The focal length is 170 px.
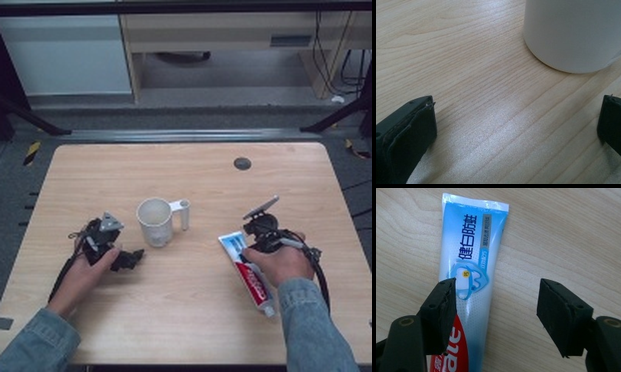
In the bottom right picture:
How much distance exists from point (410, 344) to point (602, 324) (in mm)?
70

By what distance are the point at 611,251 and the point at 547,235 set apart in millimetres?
63

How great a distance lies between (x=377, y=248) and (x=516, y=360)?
15.9 centimetres

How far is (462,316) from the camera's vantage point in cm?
11.8

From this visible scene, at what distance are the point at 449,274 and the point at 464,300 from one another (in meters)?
0.023

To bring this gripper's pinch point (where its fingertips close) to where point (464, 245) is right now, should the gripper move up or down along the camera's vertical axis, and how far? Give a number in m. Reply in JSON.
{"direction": "up", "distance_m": 0.036}

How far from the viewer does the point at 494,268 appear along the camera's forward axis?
0.151m

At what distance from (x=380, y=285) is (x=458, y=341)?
0.089m

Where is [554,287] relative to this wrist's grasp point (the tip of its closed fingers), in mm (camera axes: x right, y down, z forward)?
(31, -5, -24)

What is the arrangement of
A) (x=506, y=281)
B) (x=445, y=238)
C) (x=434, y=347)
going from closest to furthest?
1. (x=434, y=347)
2. (x=445, y=238)
3. (x=506, y=281)

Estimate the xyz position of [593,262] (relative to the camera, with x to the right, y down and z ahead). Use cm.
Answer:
(8.7, -1.7, 16.3)

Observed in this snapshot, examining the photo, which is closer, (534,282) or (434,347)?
(434,347)

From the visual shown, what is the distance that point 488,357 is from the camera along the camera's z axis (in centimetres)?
14.6

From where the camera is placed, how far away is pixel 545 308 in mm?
92

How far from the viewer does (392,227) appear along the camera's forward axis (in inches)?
5.57

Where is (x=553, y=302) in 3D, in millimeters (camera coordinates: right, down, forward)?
(27, 11, 84)

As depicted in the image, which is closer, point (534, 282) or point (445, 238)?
point (445, 238)

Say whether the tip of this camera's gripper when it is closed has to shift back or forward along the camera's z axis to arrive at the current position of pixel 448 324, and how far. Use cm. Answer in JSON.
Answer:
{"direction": "back", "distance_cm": 3.5}

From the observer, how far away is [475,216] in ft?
0.461

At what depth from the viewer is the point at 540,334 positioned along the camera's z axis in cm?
15.3

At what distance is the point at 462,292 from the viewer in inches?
4.77

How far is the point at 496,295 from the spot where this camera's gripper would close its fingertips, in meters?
0.038

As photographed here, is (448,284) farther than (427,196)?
No

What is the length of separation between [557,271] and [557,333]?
0.289 feet

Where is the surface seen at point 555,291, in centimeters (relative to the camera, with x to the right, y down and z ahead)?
(2.8, 0.6, 8.5)

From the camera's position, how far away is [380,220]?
140mm

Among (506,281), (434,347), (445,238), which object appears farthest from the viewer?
(506,281)
